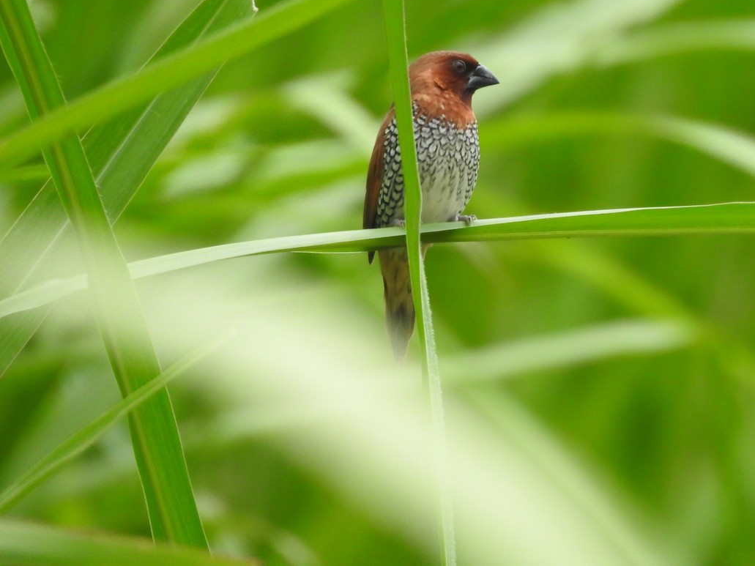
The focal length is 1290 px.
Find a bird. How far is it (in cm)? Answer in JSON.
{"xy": [434, 170], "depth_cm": 45.1}
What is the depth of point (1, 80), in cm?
53.0
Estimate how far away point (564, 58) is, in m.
0.56
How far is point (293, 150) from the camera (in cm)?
53.2
